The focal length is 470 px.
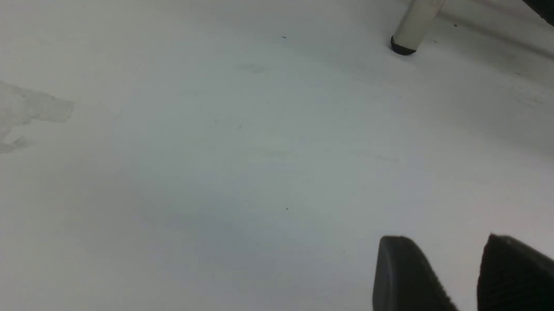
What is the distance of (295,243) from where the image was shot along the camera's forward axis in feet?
0.830

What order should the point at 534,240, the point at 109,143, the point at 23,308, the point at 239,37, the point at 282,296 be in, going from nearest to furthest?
1. the point at 23,308
2. the point at 282,296
3. the point at 109,143
4. the point at 534,240
5. the point at 239,37

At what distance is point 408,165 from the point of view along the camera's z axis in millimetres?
319

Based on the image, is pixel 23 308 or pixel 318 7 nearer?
pixel 23 308

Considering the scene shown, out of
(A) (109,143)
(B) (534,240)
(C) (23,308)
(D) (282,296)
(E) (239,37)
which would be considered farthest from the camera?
(E) (239,37)

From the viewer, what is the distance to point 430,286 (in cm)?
9.4

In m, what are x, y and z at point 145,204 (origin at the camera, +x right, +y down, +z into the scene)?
(-0.068, 0.026, 0.243)

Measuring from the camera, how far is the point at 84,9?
1.091 feet

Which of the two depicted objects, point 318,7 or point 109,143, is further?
point 318,7

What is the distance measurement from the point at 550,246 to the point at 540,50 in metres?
0.267

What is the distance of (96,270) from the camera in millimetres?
213

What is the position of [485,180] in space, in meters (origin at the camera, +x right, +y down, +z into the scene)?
(0.144, 0.017, 0.331)

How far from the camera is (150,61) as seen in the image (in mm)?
315

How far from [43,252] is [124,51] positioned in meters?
0.153

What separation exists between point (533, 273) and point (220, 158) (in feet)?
0.648

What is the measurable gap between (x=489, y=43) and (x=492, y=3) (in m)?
0.093

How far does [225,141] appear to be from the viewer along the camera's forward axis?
287mm

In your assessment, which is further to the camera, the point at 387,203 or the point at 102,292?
the point at 387,203

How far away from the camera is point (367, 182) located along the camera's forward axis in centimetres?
29.8

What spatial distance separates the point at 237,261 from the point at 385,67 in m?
0.227

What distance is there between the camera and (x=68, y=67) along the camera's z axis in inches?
11.46

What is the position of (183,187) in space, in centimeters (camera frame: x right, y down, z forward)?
(-5.1, 1.8, 25.6)

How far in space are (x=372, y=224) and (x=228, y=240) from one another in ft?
0.288
